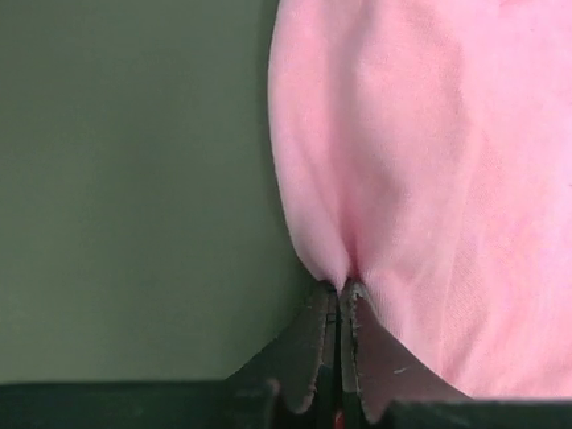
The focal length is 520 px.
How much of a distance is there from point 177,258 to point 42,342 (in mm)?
37

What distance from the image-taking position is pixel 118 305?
134 mm

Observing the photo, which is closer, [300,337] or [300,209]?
[300,337]

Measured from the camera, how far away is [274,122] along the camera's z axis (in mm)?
145

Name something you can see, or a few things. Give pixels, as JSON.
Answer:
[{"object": "pink t-shirt", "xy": [501, 174]}]

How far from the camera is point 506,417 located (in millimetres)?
31

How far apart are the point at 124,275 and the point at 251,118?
0.053m

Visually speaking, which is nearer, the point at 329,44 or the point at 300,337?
the point at 300,337

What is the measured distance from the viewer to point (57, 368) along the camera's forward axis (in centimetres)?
13.0

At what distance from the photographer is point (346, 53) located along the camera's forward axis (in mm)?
146

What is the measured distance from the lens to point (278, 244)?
0.145 metres

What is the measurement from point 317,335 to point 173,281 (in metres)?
0.052

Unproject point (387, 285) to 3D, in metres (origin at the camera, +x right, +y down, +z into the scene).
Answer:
(0.028, 0.020, 0.141)

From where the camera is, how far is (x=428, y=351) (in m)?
0.143

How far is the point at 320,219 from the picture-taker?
0.468 feet

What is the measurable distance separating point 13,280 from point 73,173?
1.15 inches

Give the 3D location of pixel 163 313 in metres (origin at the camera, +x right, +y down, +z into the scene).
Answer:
(-0.032, 0.026, 0.137)

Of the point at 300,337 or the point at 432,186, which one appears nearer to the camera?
the point at 300,337
